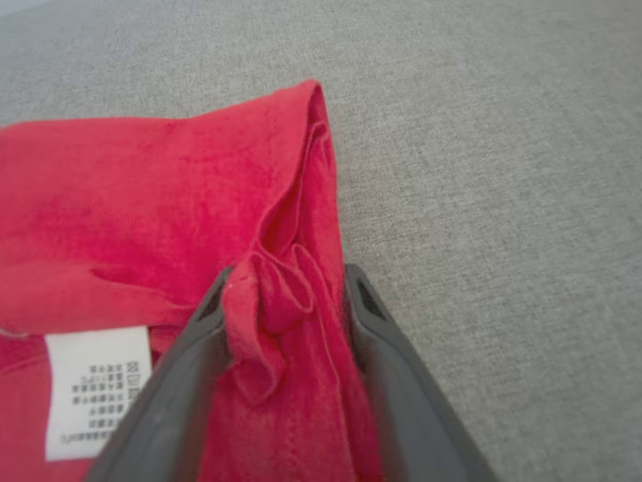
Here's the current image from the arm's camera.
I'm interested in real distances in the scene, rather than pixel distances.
Q: For the log: distance between the spot at pixel 247,453 and the spot at pixel 251,316? Round it. Reply in plain English.
A: Just about 3cm.
Q: For the log: distance between the spot at pixel 81,171 and the spot at pixel 610,410? Round it. Reply in plain English.
A: Just about 17cm.
Q: For the log: distance between the spot at pixel 447,373 and the spot at pixel 124,351? Round it. Reply in plain English.
A: Just about 9cm.
Q: Determine whether the spot at pixel 124,351 or the spot at pixel 150,54 is closer to the camera. Reply in plain English.
A: It's the spot at pixel 124,351.
Q: Give me the depth of the spot at pixel 251,316. Round it. Reply in plain English.
A: The camera is 8cm from the spot at pixel 251,316.
